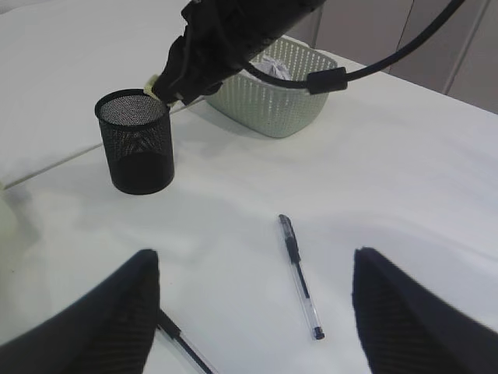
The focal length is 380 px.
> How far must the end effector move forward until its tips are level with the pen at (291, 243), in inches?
Depth-wise, along the approach, the pen at (291, 243) lies in front of the fingers by 10.7 inches.
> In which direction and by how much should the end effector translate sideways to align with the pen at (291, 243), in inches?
Taken left-right from the claw, the pen at (291, 243) is located 1.7 inches to the right.
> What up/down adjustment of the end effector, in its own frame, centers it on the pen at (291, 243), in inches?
For the arm to point straight at the pen at (291, 243), its up/down shift in the gripper's own frame is 6.1 inches down.
